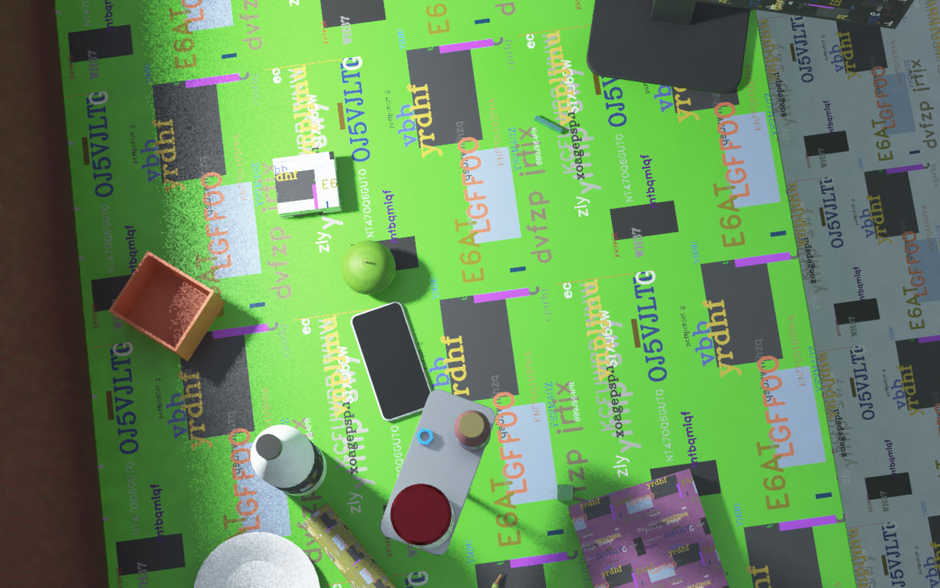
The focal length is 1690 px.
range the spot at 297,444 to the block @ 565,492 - 1.3 feet.
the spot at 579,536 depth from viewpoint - 7.4 feet.
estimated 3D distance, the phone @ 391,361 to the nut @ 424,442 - 0.7 feet.
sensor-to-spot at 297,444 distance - 6.9 feet.
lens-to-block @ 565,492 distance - 7.5 feet.
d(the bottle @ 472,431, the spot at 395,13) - 2.3 feet.
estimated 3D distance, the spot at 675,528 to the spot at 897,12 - 2.4 feet.
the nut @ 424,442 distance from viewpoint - 7.0 feet.
